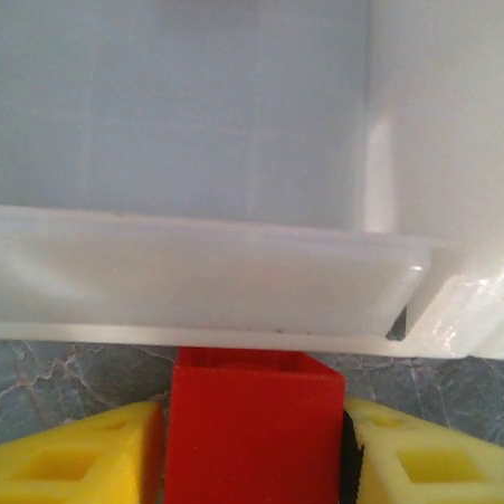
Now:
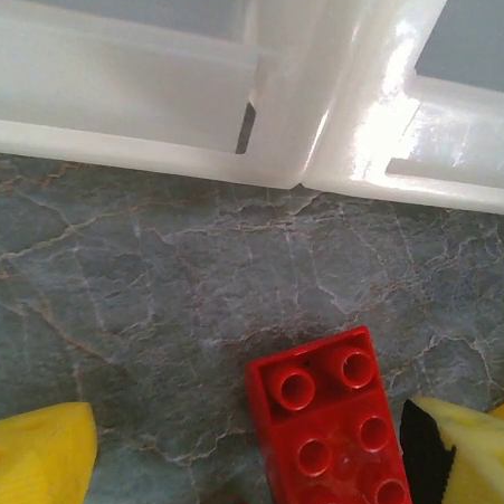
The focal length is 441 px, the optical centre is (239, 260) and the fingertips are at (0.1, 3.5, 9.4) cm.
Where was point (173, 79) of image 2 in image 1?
[330, 280]
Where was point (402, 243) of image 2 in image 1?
out of view
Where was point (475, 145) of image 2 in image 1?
out of view
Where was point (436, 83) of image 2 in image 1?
out of view
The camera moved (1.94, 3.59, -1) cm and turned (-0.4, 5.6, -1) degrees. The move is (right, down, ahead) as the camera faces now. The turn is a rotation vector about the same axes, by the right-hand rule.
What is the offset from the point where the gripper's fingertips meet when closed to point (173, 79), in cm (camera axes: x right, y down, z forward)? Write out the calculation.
Same point in image 1: (330, 280)
Lens distortion: small
With the camera's turn undone = (330, 280) rotated by (0.4, -5.6, 1) degrees = (285, 278)
Shift in y = 278 - 79 = 199 px
Pixels from centre = 278 - 260 = 18 px
Depth = (focal length · move down - pixels from centre · move ahead) / shift = (441 · 3.59 - 18 · (-1)) / 199 = (1583.19 - (-18)) / 199 = 1601.19 / 199 = 8.0 cm
Right of the camera = (x - centre x) · depth / focal length = (173 - 239) · 8.0 / 441 = -1.2 cm
Down from the camera = (y - centre y) · depth / focal length = (79 - 260) · 8.0 / 441 = -3.3 cm
Offset = (right, down, depth) - fingertips = (-1.2, -3.3, 8.0) - (0.1, 3.5, 9.4) = (-1.3, -6.8, -1.4) cm
Between the fingers? no
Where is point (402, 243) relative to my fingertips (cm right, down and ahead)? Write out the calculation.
Same point in image 1: out of view, so can't triangulate
Depth ≈ 13.5 cm
Right of the camera = (x - centre x) · depth / focal length = (402 - 239) · 13.5 / 441 = 5.0 cm
Down from the camera = (y - centre y) · depth / focal length = (243 - 260) · 13.5 / 441 = -0.5 cm
Offset = (right, down, depth) - fingertips = (5.0, -0.5, 13.5) - (0.1, 3.5, 9.4) = (4.9, -4.0, 4.1) cm
Between the fingers? no
